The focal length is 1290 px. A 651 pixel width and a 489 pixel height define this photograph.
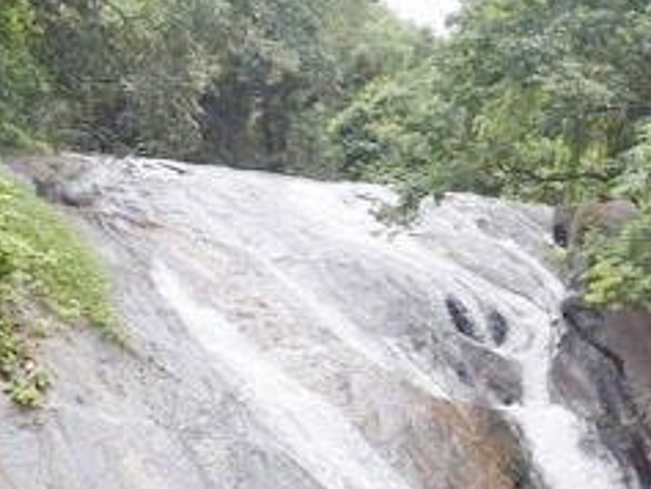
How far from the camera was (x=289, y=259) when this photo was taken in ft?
60.4

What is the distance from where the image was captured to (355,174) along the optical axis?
1413 inches

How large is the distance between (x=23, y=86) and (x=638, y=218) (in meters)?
11.0

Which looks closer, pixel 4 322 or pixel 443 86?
pixel 4 322

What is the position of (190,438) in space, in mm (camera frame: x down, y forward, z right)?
(1873, 12720, -1279)

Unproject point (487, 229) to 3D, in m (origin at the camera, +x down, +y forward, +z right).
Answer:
(-0.28, 23.14, 2.91)

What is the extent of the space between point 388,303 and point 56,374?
251 inches

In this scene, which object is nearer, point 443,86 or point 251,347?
point 251,347

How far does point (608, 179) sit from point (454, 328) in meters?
2.99

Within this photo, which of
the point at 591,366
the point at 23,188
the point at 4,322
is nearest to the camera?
the point at 4,322

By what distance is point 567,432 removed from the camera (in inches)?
655

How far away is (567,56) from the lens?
18.3m

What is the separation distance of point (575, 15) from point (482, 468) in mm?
7197

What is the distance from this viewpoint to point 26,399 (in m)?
11.6

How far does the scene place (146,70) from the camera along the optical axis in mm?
20609

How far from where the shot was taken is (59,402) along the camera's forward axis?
11931 mm

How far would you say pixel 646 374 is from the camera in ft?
57.8

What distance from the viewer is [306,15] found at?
26.7m

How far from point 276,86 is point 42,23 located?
38.9 feet

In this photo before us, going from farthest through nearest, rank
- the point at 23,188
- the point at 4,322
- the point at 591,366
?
the point at 591,366 > the point at 23,188 > the point at 4,322

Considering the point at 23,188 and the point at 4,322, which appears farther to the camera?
the point at 23,188

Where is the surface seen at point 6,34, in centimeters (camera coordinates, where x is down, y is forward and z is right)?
(-297, 1954, -447)

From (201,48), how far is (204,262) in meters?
5.73
